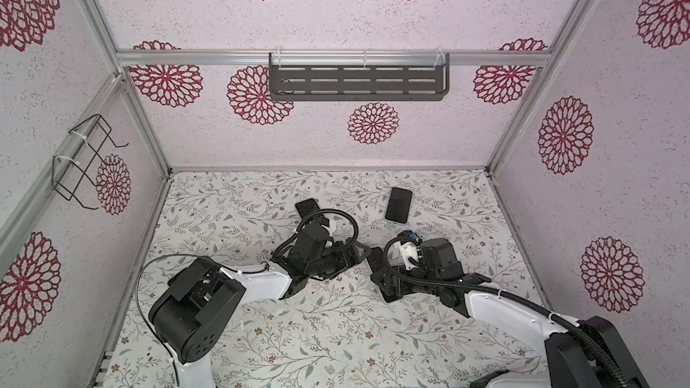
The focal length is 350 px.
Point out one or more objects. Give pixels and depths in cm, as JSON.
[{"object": "black phone", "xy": [398, 208], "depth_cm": 114.2}]
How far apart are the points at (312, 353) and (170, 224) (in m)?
0.59
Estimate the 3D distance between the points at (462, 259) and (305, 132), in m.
0.63
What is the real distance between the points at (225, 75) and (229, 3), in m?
0.20
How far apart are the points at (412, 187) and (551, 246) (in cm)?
43.4
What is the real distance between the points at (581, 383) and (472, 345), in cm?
45.9
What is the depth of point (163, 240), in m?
1.05
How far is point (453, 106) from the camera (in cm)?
109.2
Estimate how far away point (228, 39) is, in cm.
92.2
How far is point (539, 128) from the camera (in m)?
1.04
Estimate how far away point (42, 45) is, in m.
0.70
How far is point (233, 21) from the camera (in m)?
0.88
